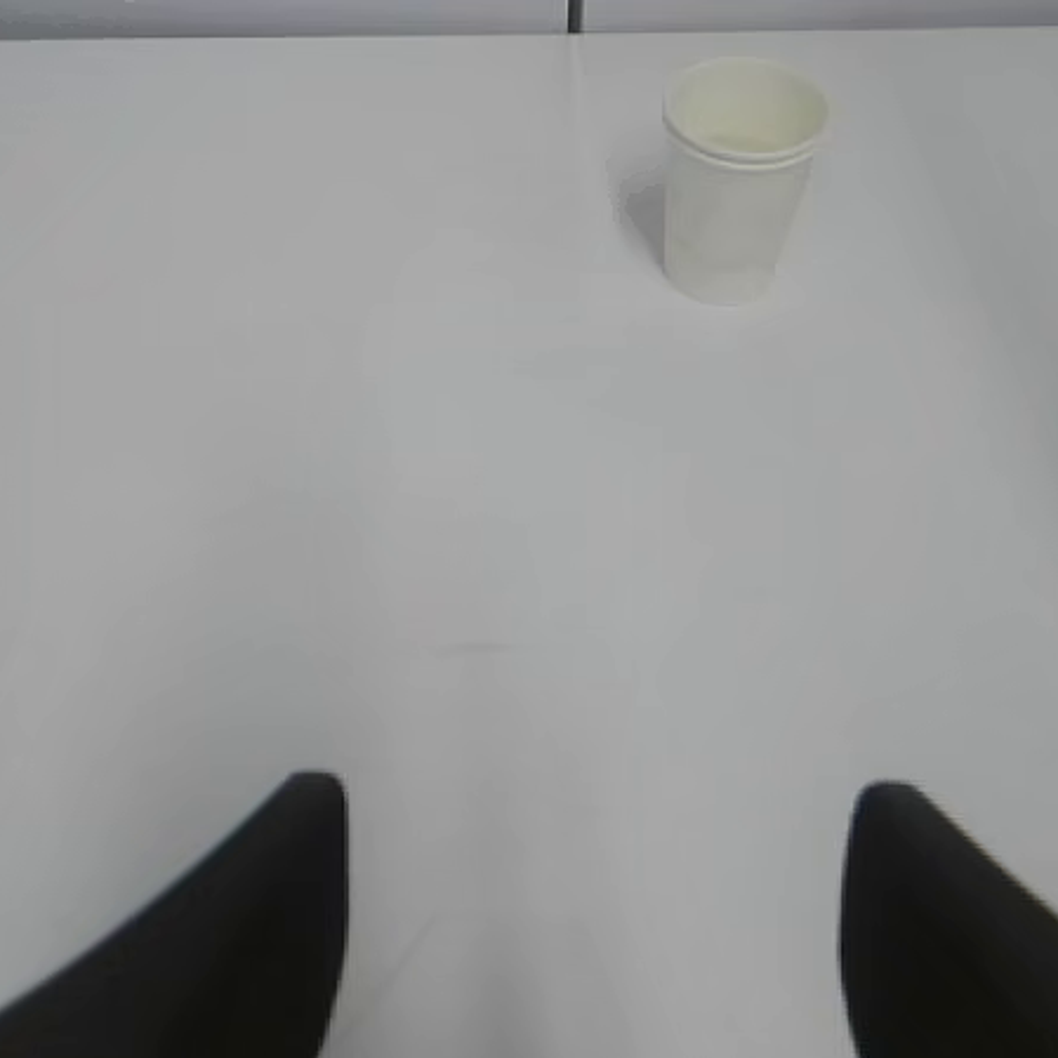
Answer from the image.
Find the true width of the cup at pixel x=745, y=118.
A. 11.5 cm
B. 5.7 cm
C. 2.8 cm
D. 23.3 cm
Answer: B.
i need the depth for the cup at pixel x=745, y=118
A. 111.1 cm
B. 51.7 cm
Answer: B.
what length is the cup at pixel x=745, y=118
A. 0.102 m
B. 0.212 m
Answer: A.
